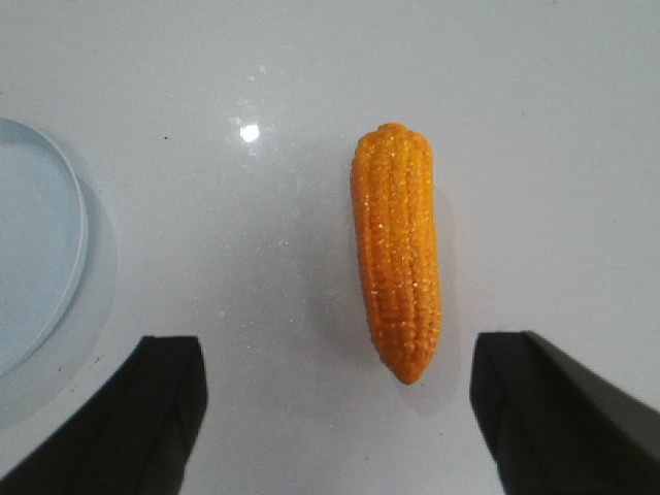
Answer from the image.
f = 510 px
Is the corn at 397,263 more than 70 millimetres in width? (Y/N)
N

Next: overall length of the corn at 397,263.
140 millimetres

